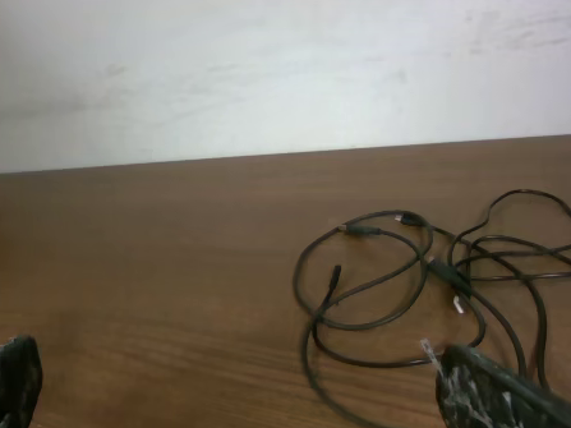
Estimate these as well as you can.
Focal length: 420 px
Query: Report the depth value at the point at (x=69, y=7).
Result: around 637 mm
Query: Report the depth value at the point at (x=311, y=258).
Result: around 419 mm
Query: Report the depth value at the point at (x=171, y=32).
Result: around 616 mm
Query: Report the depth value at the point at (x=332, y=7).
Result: around 541 mm
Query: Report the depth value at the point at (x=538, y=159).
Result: around 506 mm
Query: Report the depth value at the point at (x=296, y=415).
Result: around 275 mm
